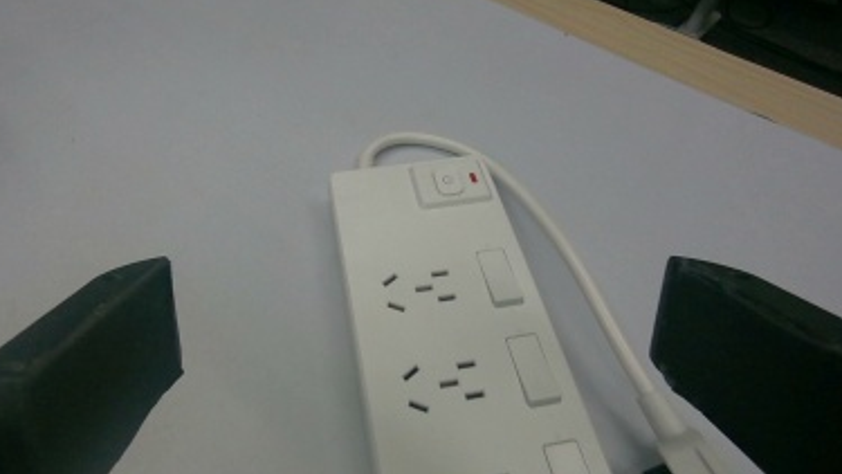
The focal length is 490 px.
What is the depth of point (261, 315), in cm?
23.8
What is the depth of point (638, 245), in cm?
26.2
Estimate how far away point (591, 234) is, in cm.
26.6
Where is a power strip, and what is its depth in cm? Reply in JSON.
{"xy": [486, 443], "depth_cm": 18.3}
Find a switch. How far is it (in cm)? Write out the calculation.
Position in the image: (537, 383)
Endpoints: (523, 336), (545, 402)
Size in the image = sqrt((545 - 523)**2 + (402 - 336)**2) = 70 px
Physical size ~ 2.7 cm
Depth = focal length * physical size / size in the image = 490 * 2.7 / 70 = 18.9 cm
